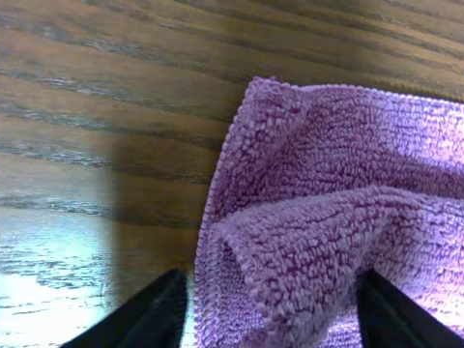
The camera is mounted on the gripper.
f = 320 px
Question: How far is the cloth located at <351, 140> from where the picture was taken? A rough figure will do.
Answer: 0.10 metres.

Question: For pointing straight at the cloth located at <351, 140>, is the needed shift up or down in the camera frame?
Answer: Up.

Question: Based on this wrist cam shot, is the cloth located at <351, 140> left of where the TCP is now? Reply YES or NO.
Answer: NO.

